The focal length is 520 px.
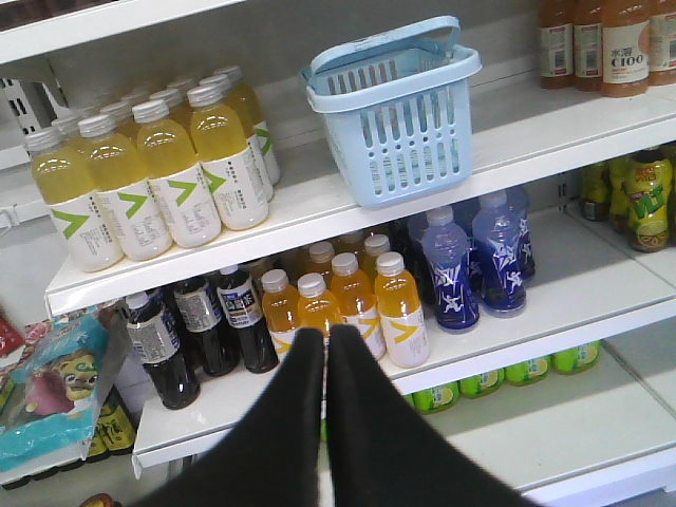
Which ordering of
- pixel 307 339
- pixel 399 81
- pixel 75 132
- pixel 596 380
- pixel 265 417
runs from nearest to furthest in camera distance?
1. pixel 265 417
2. pixel 307 339
3. pixel 399 81
4. pixel 75 132
5. pixel 596 380

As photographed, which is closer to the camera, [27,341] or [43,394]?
[43,394]

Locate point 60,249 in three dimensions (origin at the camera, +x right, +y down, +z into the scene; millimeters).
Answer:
(-496, 31, 984)

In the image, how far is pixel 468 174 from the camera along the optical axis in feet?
2.124

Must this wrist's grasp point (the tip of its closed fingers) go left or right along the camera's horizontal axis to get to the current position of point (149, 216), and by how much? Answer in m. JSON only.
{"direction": "left", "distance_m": 0.219}

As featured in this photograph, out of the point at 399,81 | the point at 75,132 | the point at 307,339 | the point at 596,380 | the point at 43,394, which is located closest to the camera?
the point at 307,339

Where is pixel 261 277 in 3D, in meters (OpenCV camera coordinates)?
(-0.103, 0.071, 0.837)

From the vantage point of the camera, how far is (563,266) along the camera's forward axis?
0.939 meters

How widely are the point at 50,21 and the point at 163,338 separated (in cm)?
46.6

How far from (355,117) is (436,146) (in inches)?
4.21

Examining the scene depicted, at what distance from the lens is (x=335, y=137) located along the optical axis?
2.062 ft

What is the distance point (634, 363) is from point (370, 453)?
1.151 m

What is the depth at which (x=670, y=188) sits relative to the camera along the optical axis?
2.854ft

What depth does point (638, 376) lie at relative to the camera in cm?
100.1

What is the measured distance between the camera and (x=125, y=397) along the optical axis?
1.145 metres

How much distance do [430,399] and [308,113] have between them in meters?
0.596

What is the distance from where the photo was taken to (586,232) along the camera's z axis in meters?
1.018

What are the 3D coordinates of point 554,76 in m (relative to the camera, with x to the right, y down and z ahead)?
(0.385, -0.264, 0.886)

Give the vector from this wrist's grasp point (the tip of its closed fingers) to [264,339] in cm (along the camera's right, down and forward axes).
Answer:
(-10.0, 14.5, 73.6)

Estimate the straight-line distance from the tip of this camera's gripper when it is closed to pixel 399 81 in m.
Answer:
0.484

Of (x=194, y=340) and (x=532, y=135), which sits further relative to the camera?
(x=194, y=340)

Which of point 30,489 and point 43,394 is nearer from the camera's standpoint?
point 43,394

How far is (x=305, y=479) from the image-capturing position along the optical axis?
6.4cm

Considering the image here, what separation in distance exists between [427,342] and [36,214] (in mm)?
713

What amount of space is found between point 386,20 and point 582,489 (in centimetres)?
85.5

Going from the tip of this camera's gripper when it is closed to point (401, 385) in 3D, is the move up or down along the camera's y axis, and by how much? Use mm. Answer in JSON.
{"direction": "down", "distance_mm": 203}

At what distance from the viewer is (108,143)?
24.31 inches
